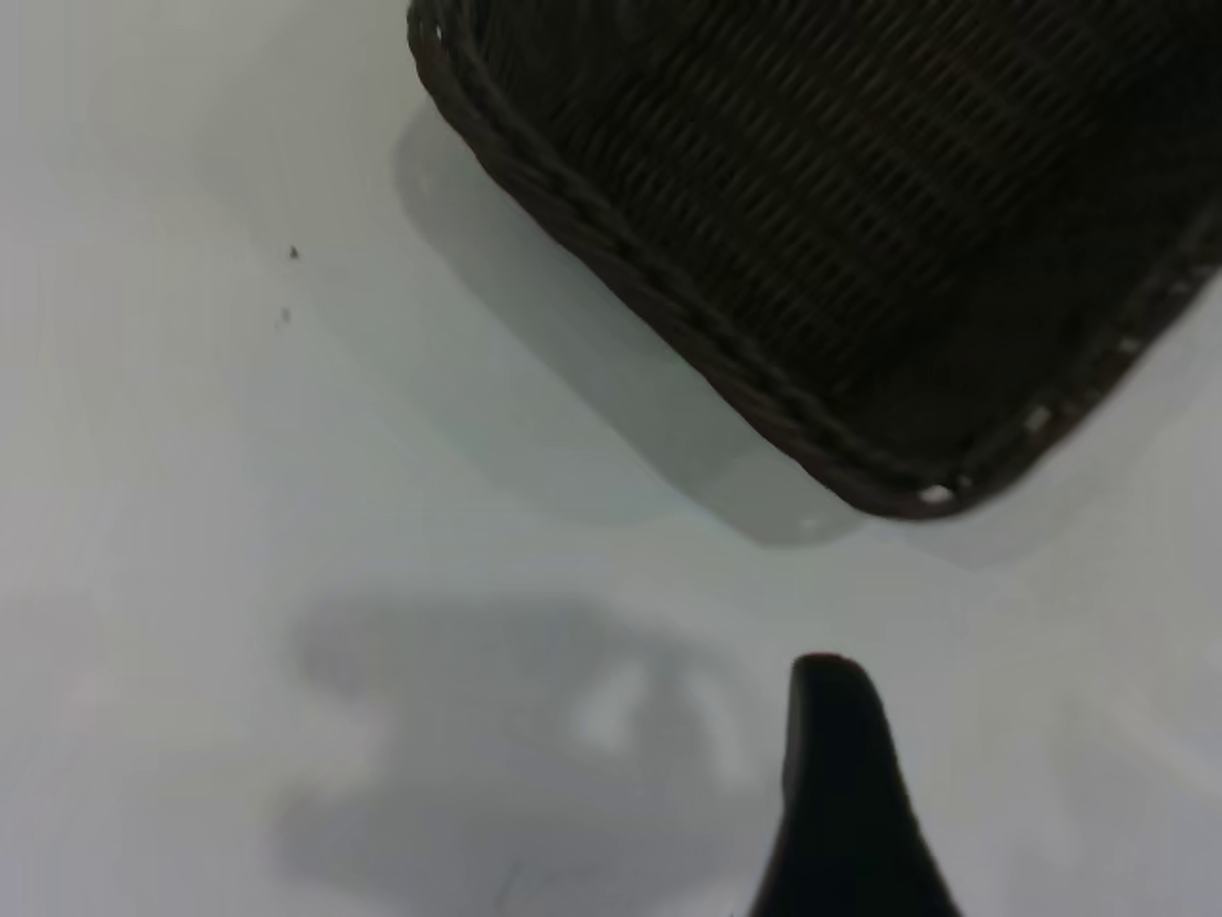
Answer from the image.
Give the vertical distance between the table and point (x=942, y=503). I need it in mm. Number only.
96

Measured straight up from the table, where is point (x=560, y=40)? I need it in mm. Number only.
48

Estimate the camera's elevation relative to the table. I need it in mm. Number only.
369

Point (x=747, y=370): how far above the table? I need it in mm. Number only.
98

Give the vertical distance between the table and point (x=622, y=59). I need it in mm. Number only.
18

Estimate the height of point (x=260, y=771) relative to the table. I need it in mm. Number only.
0

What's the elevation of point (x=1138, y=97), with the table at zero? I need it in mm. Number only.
18

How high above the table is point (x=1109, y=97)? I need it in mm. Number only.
15

